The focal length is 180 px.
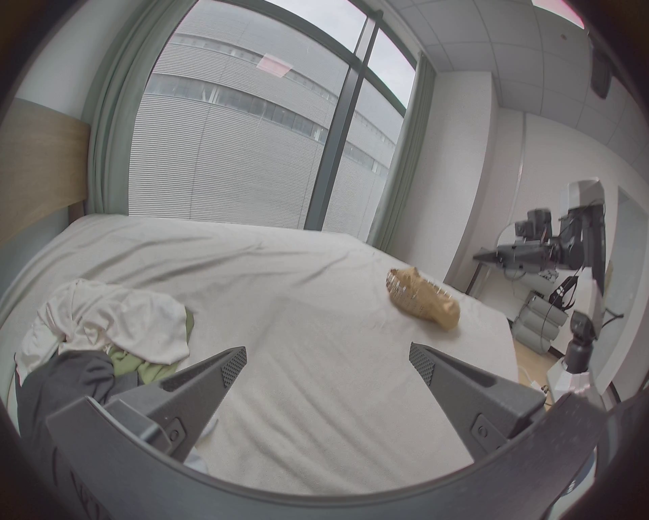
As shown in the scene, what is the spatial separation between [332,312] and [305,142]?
51.98 inches

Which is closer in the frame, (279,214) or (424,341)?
(424,341)

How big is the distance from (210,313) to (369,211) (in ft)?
5.81

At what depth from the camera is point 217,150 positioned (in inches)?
34.46

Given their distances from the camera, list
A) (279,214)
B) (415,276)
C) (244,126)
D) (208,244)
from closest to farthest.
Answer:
(415,276) → (208,244) → (244,126) → (279,214)

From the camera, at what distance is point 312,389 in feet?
0.76

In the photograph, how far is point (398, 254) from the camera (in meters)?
2.05

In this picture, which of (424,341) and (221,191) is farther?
(221,191)

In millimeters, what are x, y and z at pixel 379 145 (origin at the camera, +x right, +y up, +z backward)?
(563, 1158, -1531)

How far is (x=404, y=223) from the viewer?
1981 millimetres

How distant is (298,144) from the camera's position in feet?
3.91

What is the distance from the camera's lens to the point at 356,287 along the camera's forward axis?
0.61 m

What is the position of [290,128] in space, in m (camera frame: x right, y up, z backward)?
(-0.247, 0.972, -1.096)

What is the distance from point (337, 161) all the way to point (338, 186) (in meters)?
0.21

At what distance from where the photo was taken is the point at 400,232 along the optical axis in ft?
6.62

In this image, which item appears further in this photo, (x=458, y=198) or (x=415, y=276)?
(x=458, y=198)

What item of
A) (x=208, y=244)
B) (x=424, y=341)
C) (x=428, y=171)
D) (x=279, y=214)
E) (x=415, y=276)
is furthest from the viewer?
(x=428, y=171)

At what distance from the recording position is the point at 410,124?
1492 millimetres

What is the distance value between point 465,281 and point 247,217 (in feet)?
8.59

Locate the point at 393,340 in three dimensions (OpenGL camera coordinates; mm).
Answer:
(167, -193, -383)

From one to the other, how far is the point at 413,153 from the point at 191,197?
84.99 inches

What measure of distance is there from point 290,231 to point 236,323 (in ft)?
3.07

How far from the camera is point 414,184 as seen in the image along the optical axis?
6.064 feet
